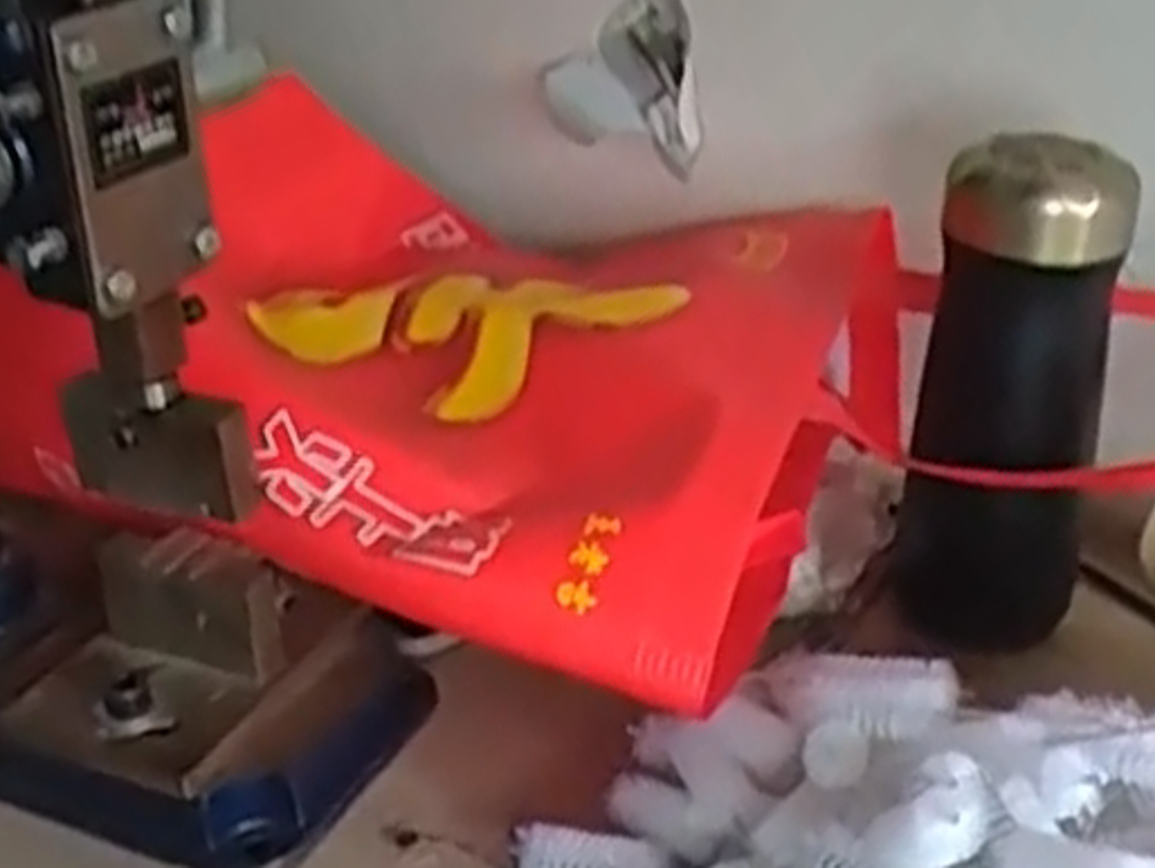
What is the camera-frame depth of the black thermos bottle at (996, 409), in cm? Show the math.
Edge pixels: (1052, 134), (976, 649)
Physical span across the line of sight ≈ 20.4 cm
Span in pixels = sqrt((1052 - 976)^2 + (649 - 134)^2) = 521 px
Focal length ≈ 1590 px
Depth = focal length * physical span / span in pixels = 1590 * 20.4 / 521 = 62.3 cm
